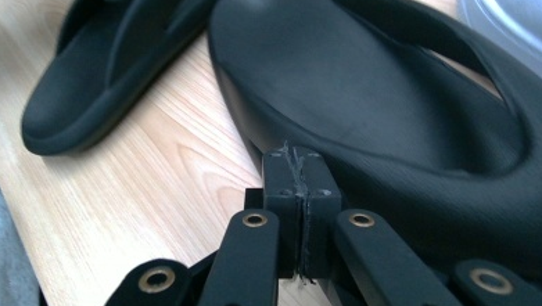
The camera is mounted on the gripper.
the surface at x=222, y=173 z distance from camera = 18.4 cm
the surface at x=46, y=93 distance from viewpoint = 22.6 cm
the surface at x=232, y=297 depth from viewpoint = 4.9 cm
nearer of the surface at x=495, y=220 and the surface at x=201, y=100 = The surface at x=495, y=220
the surface at x=395, y=105 camera depth = 14.5 cm
the surface at x=222, y=173 distance from the surface at x=46, y=93 = 15.9 cm
range the surface at x=232, y=297 to the surface at x=201, y=100 = 17.9 cm
3D dist the surface at x=395, y=105 to the surface at x=150, y=215 = 15.4 cm
